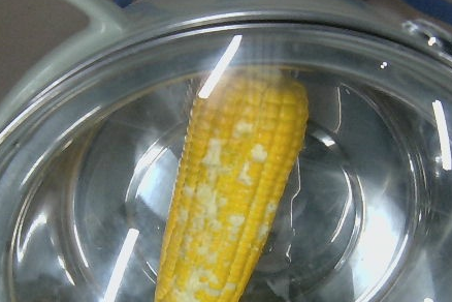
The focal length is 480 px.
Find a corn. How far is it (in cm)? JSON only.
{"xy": [245, 131], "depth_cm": 19.2}
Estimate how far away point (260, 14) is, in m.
0.14
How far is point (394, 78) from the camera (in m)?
0.15
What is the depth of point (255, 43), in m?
0.15
